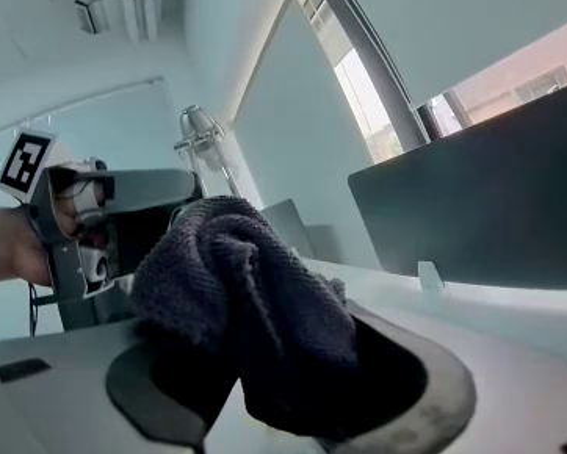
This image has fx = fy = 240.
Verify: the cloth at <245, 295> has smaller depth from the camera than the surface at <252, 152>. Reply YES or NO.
YES
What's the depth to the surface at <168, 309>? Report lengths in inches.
Roughly 2.9 inches from the viewpoint.
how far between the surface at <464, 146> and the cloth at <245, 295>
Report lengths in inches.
My estimate is 12.5 inches.
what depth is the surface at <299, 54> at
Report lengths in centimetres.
About 72.1 centimetres from the camera.
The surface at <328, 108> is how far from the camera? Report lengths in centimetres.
Looks like 73.1 centimetres.
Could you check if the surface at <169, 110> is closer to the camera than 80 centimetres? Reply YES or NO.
NO
